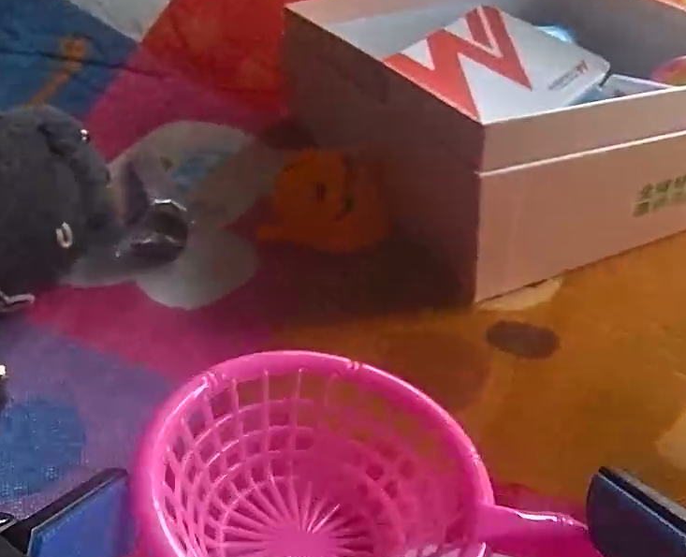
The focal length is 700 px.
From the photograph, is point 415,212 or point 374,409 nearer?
point 374,409

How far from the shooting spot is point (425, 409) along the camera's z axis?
0.17m

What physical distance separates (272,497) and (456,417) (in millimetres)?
67

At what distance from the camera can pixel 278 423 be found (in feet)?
0.55

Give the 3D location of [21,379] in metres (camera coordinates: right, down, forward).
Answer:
(-0.116, 0.035, 0.233)

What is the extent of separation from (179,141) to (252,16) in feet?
0.31

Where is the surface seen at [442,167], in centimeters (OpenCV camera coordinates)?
(3.4, -3.9, 24.2)

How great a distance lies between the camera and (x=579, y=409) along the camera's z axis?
20.2cm

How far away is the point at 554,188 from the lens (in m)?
0.23

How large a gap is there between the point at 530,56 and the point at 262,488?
245 millimetres

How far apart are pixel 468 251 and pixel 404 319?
0.107 ft

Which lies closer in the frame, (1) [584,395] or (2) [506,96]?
(1) [584,395]

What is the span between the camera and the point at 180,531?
133 millimetres

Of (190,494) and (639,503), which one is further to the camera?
(190,494)

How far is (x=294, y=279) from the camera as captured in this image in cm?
26.9

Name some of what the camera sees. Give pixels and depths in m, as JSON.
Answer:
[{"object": "dark wrapped packet", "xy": [153, 230], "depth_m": 0.274}, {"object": "black plush toy", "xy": [13, 212], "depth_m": 0.239}, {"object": "pink plastic basket", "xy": [322, 502], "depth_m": 0.168}]

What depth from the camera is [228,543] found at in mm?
150

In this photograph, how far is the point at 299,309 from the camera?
0.25 meters
